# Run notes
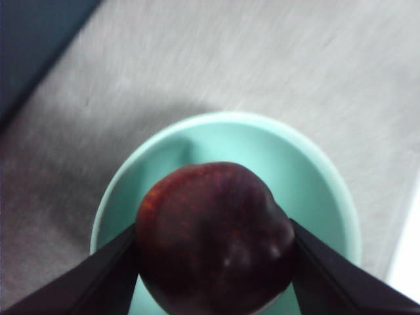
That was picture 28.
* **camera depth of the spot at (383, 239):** 0.215 m
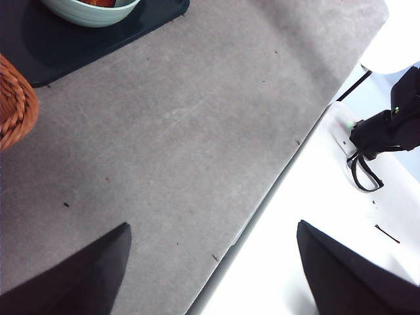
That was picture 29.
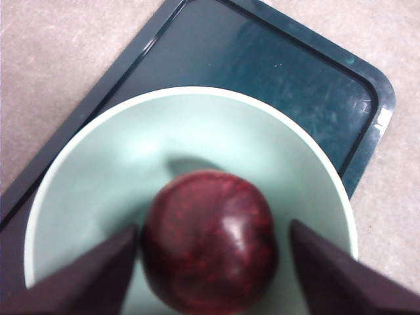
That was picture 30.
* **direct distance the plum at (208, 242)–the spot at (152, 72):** 0.125 m
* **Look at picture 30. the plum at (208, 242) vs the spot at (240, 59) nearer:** the plum at (208, 242)
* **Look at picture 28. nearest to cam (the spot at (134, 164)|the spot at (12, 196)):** the spot at (134, 164)
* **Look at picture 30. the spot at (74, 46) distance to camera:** 0.194 m
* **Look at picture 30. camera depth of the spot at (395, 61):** 0.205 m
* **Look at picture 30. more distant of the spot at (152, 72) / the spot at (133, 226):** the spot at (152, 72)
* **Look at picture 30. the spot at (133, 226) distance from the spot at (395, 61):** 0.202 m
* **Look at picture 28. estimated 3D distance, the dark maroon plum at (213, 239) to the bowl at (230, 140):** 0.072 m
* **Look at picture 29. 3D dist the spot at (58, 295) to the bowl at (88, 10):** 0.285 m
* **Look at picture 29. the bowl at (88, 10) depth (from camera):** 0.285 m
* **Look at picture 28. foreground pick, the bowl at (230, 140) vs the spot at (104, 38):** the bowl at (230, 140)
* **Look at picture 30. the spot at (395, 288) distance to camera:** 0.074 m
